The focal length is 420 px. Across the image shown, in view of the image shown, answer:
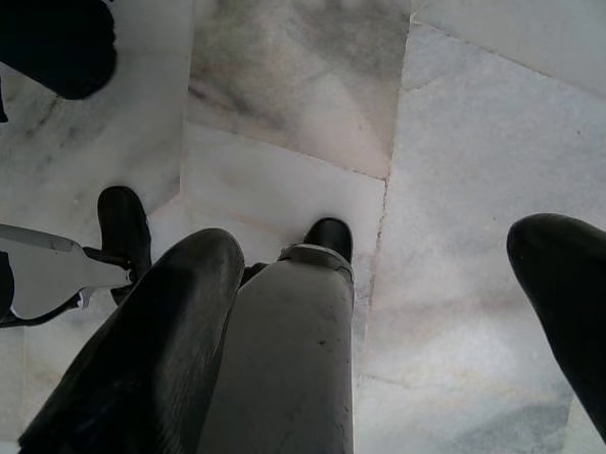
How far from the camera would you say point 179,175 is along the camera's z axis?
611 mm

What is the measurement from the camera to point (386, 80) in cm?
56.6

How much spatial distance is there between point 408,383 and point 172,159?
0.486 m

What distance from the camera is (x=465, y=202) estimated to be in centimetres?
57.7

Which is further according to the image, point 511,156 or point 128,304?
point 511,156

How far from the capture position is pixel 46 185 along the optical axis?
0.631 metres

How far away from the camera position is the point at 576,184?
563 millimetres

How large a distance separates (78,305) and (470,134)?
0.538 meters

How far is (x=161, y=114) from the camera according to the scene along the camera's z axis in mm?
601

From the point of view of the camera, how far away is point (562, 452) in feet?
2.028

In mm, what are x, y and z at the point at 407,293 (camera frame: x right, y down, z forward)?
(153, 97, 601)

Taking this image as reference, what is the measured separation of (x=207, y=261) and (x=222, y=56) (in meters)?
0.567

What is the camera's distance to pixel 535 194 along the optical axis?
0.569 metres

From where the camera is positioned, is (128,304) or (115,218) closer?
(128,304)

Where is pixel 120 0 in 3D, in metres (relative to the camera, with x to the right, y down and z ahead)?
(-0.261, -0.325, 0.584)

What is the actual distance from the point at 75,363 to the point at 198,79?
1.930ft
